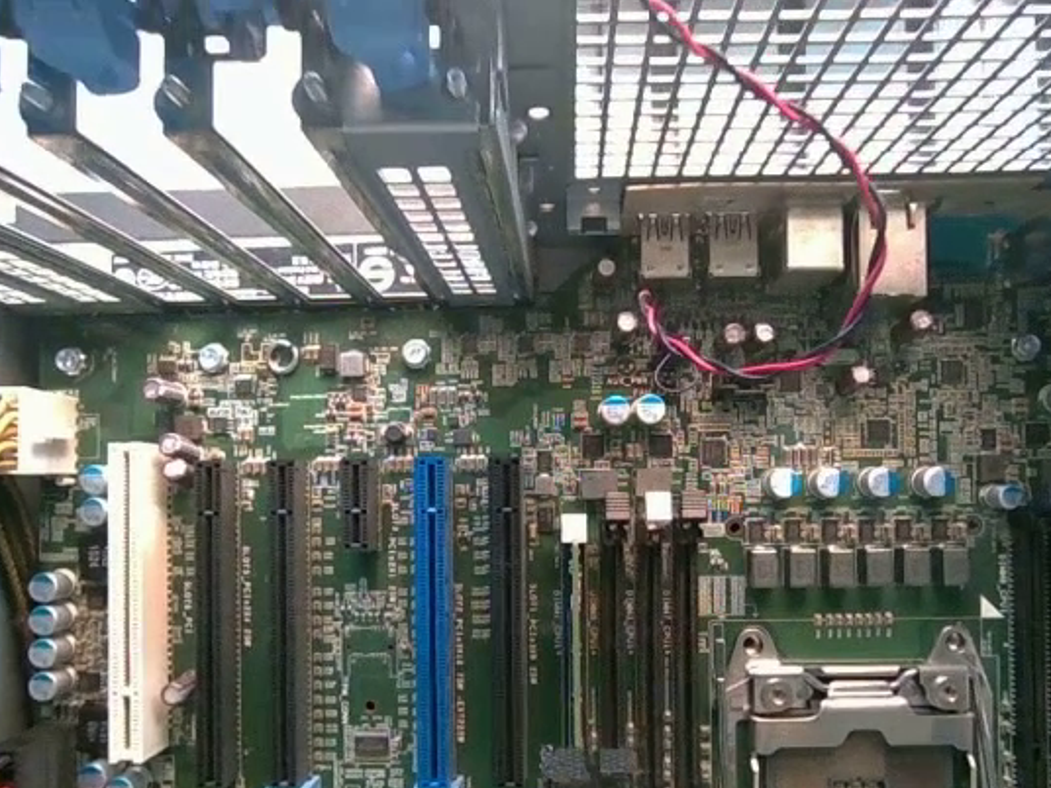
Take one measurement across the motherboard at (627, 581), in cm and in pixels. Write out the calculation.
Actual size ≈ 26.9 cm
Endpoints: (73, 596), (1011, 571)
Size in the image = √((1011 - 73)² + (596 - 571)²) = 938 px
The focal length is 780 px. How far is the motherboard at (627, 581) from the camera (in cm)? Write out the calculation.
Depth = focal length × actual size / size in the image = 780 × 26.9 / 938 = 22.4 cm
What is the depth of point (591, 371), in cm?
22.1
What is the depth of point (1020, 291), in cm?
21.9
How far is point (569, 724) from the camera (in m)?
0.22
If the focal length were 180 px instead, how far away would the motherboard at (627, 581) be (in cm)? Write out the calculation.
Depth = focal length × actual size / size in the image = 180 × 26.9 / 938 = 5.2 cm
